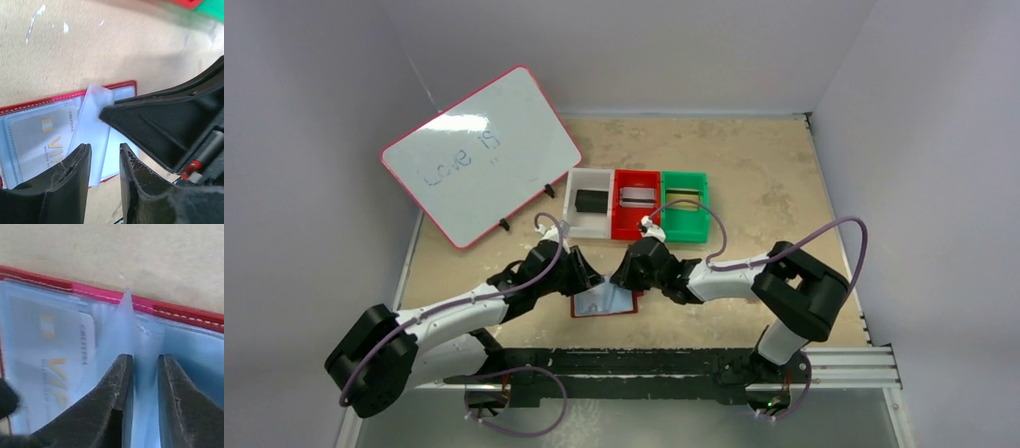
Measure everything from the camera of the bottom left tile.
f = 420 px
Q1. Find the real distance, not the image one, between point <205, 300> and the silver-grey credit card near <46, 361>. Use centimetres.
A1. About 8.6 centimetres.

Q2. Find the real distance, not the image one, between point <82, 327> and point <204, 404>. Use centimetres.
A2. About 8.6 centimetres.

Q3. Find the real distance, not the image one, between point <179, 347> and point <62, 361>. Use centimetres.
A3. About 6.3 centimetres.

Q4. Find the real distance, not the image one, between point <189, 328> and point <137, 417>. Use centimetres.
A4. About 4.5 centimetres.

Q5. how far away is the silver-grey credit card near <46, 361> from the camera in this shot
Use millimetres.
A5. About 195 millimetres.

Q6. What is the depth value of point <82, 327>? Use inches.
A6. About 6.8 inches.

